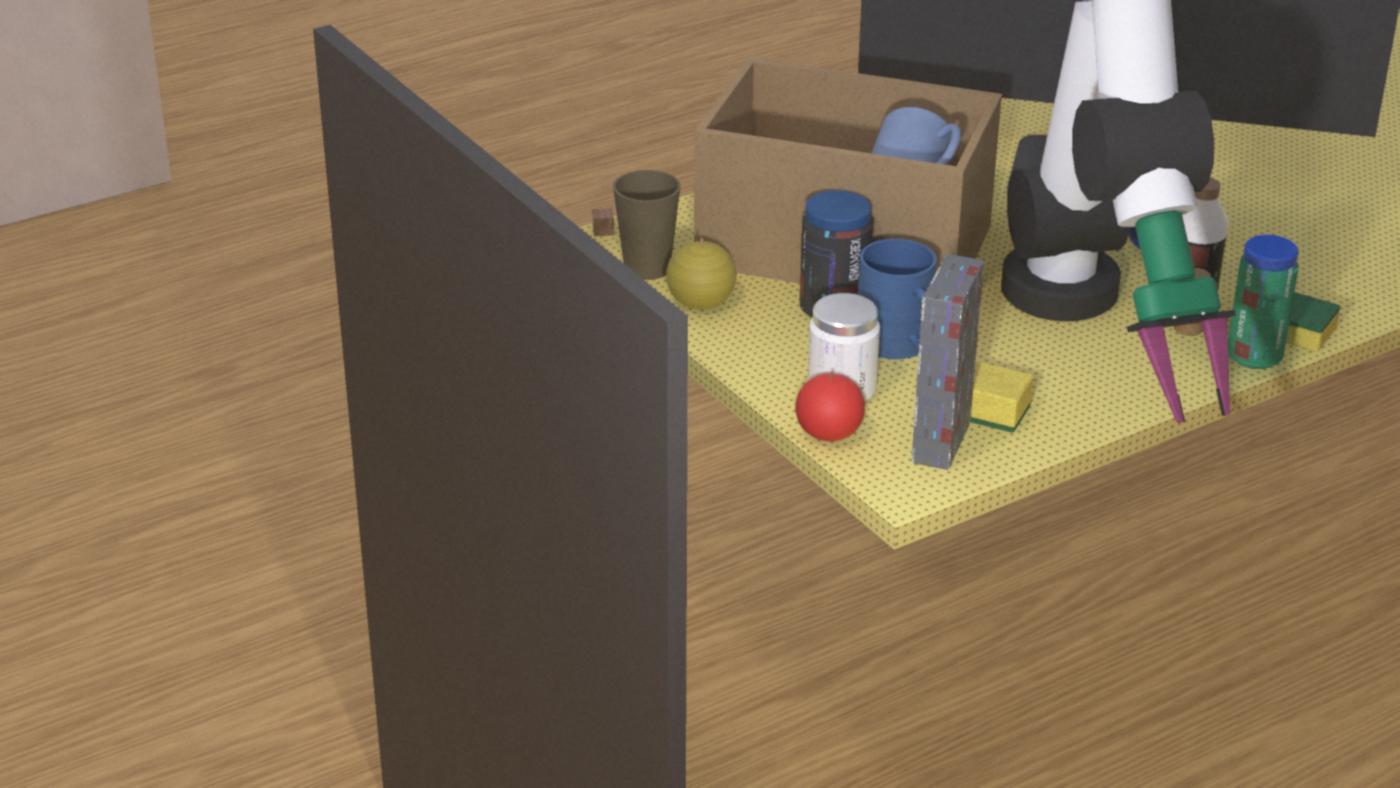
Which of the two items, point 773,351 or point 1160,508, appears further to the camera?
point 1160,508

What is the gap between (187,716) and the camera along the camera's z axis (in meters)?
3.100

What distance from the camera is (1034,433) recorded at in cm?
232.6

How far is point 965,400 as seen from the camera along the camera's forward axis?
2285 mm

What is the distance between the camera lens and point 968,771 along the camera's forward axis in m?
3.019

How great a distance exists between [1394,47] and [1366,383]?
33.47 inches

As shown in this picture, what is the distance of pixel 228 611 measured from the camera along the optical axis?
10.795 feet

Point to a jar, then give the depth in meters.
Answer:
[1263,301], 2.380 meters

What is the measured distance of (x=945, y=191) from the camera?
2.456 m

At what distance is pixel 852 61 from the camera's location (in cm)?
486.2

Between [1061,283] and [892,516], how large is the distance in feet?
1.443

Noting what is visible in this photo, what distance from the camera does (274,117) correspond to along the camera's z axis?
4621mm

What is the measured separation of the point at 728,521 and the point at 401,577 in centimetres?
91.8

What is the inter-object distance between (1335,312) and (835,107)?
0.610 meters

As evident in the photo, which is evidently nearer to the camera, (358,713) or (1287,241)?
(1287,241)

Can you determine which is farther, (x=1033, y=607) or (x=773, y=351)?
(x=1033, y=607)

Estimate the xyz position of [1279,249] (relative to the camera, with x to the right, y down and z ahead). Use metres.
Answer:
(0.598, -0.149, 2.372)

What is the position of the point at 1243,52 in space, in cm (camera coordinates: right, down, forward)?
(62.9, -39.5, 265.9)

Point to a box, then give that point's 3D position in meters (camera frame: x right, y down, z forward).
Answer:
(947, 361), at (0.237, -0.031, 2.204)
